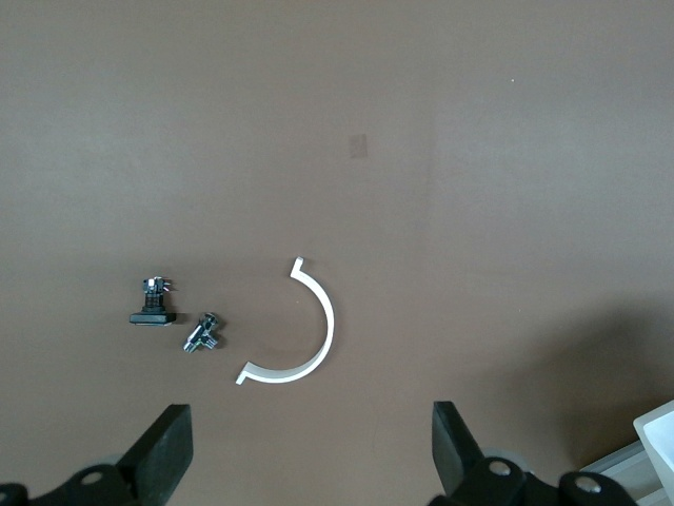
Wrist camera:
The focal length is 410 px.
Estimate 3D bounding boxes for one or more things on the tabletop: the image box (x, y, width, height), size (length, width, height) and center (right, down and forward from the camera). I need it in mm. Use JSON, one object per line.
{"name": "small metal connector", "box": [183, 313, 36, 40], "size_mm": [61, 36, 17], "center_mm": [-181, 114, 563]}

